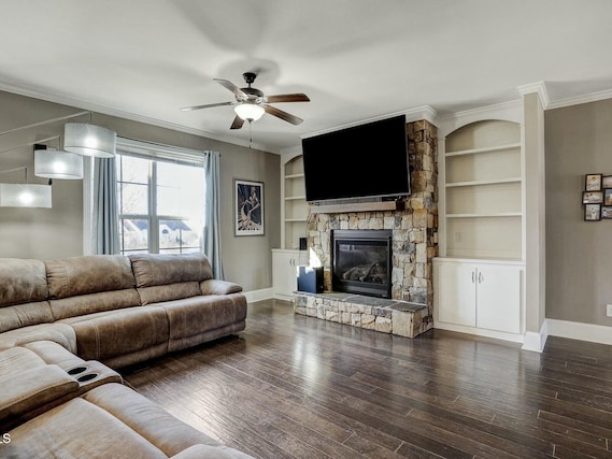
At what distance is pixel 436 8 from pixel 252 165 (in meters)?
4.24

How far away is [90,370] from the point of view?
204 centimetres

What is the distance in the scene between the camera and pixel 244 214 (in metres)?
5.87

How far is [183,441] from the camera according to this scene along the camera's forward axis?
136cm

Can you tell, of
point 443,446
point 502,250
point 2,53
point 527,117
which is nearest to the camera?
point 443,446

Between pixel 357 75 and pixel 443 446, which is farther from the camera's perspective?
pixel 357 75

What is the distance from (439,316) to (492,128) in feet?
8.41

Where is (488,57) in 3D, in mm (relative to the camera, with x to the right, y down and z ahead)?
(1597, -1499, 2887)

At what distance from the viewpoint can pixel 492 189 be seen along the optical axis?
14.3 feet

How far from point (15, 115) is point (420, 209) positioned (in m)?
4.66

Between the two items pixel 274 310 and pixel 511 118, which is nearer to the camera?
pixel 511 118

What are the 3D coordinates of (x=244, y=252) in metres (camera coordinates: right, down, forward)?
(-1.05, 0.39, 5.87)

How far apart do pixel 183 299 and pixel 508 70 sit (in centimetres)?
420

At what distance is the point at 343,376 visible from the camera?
2973 mm

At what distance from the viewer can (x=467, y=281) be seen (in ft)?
13.4

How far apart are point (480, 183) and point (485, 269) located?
1086 millimetres

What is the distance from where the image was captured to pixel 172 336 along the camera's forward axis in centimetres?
351

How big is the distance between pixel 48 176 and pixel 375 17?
3281mm

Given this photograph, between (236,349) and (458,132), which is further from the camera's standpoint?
(458,132)

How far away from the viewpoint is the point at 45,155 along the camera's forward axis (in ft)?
10.8

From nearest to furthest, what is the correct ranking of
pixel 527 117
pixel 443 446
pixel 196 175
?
pixel 443 446 < pixel 527 117 < pixel 196 175

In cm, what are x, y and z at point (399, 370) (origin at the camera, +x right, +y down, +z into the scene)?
(86, 130, 308)

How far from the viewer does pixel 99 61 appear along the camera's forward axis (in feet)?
10.1
